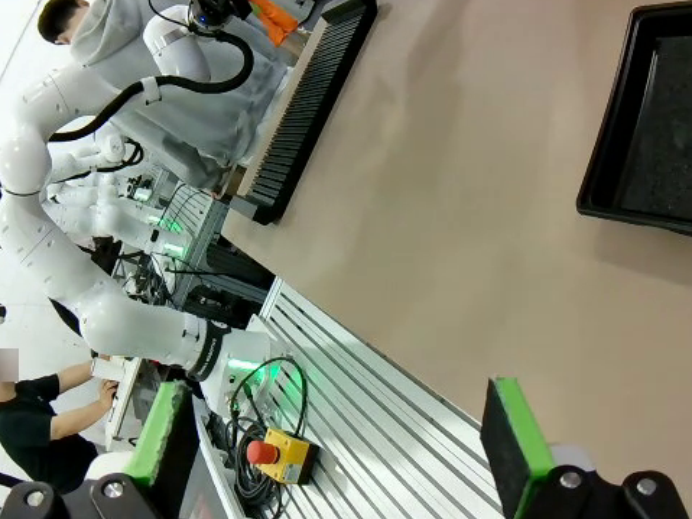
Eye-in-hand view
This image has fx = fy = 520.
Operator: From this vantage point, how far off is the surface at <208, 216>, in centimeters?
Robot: 204.9 cm
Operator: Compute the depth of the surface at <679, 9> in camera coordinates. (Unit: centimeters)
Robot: 31.2 cm
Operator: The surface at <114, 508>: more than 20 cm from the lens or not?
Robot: no
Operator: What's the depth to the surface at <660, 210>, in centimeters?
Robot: 31.0 cm
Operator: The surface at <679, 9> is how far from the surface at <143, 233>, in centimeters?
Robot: 208.4 cm
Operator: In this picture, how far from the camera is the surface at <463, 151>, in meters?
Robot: 0.542 m
